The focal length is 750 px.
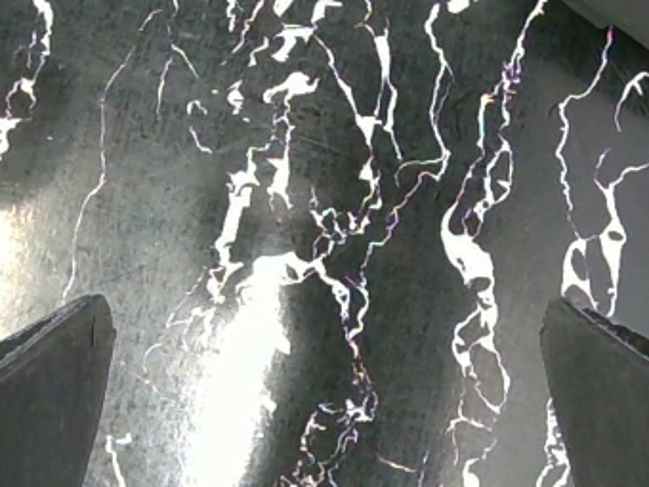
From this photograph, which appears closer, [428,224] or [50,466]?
[50,466]

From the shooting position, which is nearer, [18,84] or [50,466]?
[50,466]

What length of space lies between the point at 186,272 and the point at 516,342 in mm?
145

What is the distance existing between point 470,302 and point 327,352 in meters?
0.07

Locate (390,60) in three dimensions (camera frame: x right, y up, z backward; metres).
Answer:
(0.028, 0.078, -0.316)

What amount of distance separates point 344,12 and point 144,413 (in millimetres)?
191

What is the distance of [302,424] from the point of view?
324mm

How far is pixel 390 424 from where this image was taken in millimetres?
324

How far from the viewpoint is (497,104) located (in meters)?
0.32

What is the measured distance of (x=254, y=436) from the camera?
0.32 metres

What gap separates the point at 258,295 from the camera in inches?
12.63

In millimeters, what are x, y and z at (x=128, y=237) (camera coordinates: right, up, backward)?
(-83, 3, -319)

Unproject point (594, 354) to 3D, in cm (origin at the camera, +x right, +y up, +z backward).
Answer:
(4.3, -1.8, -11.9)

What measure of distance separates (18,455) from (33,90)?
0.798 ft

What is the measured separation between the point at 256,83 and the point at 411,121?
0.07 meters

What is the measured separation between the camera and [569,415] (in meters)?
0.13

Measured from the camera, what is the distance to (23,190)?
31.8 cm

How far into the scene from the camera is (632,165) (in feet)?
1.04

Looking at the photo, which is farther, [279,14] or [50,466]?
[279,14]

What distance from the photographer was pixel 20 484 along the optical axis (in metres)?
0.11

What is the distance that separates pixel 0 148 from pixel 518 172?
0.724ft
